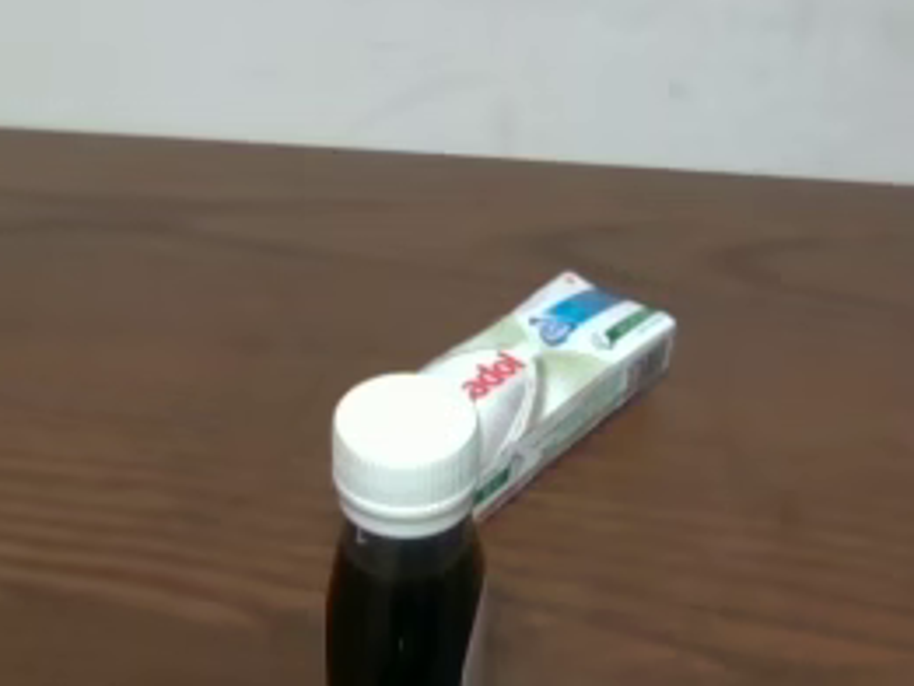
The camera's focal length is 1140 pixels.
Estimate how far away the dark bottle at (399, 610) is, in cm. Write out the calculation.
True span ≈ 3.3 cm
Endpoints: (330, 610), (481, 610)
Apparent span = 481 - 330 = 151 px
Depth = focal length * true span / apparent span = 1140 * 3.3 / 151 = 24.9 cm
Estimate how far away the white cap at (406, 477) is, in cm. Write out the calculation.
True span ≈ 3.3 cm
Endpoints: (406, 376), (406, 537)
Apparent span = 537 - 376 = 161 px
Depth = focal length * true span / apparent span = 1140 * 3.3 / 161 = 23.4 cm
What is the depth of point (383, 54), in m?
0.599
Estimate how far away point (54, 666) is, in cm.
31.5
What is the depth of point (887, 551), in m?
0.361
